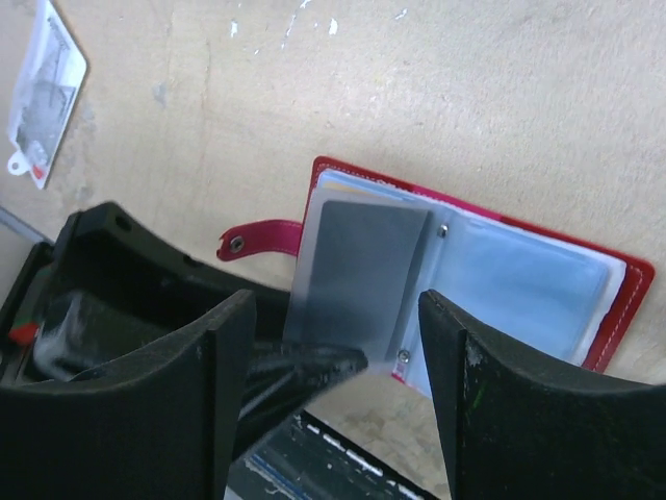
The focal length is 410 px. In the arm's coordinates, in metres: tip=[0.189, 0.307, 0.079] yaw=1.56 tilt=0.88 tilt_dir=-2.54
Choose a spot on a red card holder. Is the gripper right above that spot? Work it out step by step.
Red card holder: pixel (274, 234)
Spot straight below the gripper: (398, 271)
Offset right in the picture: about -0.081 m
Offset up in the picture: about 0.010 m
Picture right, in the arm's axes = (cos(yaw), sin(yaw)) = (cos(1.56), sin(1.56)) = (0.011, 1.000)
Picture up, in the arm's axes = (-sin(yaw), cos(yaw)) = (-1.000, 0.011)
Move = offset right * picture right + offset up * picture up = -0.081 * (0.011, 1.000) + 0.010 * (-1.000, 0.011) = (-0.011, -0.081) m
Goal = tip + move = (0.189, 0.307) + (-0.011, -0.081) = (0.178, 0.226) m
Length of the move = sqrt((-0.011)^2 + (-0.081)^2) = 0.082 m
Lined up (within 0.02 m)? 0.082 >= 0.02, so no
